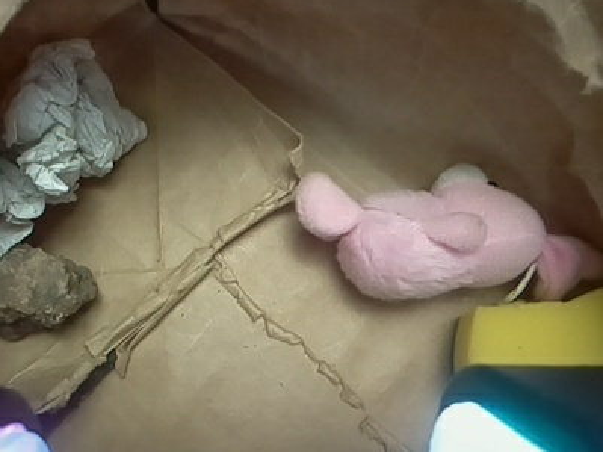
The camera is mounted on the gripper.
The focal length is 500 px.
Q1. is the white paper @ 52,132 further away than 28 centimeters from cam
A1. No

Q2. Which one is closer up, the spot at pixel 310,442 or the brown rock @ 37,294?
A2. brown rock @ 37,294

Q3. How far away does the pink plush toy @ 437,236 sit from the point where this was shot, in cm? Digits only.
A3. 15.6

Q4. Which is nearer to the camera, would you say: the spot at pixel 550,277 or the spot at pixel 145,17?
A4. spot at pixel 550,277

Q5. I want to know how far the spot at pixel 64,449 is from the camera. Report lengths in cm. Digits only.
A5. 15.7

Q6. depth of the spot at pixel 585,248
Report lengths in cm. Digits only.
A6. 17.2

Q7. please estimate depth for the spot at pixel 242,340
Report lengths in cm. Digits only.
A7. 17.5

